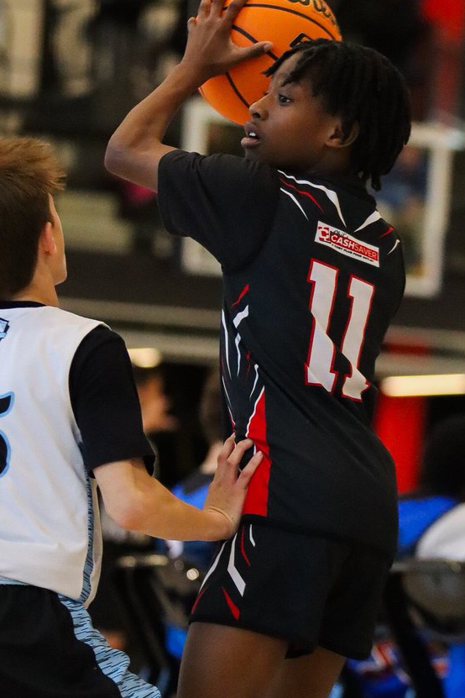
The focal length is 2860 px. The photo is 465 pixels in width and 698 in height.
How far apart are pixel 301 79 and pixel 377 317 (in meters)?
0.45

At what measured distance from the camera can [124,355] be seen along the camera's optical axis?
4.82 m

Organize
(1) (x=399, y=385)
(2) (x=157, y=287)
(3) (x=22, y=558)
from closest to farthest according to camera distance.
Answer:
(3) (x=22, y=558)
(2) (x=157, y=287)
(1) (x=399, y=385)

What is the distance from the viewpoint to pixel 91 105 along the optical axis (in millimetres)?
25588

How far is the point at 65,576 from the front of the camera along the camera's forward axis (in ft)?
15.1

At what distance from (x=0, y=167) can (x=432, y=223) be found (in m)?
18.6

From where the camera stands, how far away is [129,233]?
2446 centimetres

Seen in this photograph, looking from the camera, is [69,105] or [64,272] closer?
[64,272]

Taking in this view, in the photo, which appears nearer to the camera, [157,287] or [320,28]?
[320,28]

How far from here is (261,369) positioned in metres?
4.93

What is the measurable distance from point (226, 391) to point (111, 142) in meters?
0.54

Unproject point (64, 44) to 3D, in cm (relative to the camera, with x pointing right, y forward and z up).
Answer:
(-159, 2696, 286)

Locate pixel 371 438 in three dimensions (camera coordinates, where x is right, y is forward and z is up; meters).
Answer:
(0.24, 5.05, -0.16)

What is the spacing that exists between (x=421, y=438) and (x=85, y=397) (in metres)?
25.4

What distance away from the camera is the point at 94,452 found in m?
4.61

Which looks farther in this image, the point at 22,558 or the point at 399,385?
the point at 399,385

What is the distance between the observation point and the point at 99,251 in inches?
954

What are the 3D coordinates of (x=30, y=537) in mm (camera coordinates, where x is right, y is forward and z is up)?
(-324, 4587, -301)

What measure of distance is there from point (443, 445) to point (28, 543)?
16.0ft

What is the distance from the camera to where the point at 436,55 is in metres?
24.2

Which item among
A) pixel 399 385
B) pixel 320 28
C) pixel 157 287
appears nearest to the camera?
pixel 320 28

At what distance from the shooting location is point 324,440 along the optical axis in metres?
4.84

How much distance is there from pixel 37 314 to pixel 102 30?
21787 millimetres
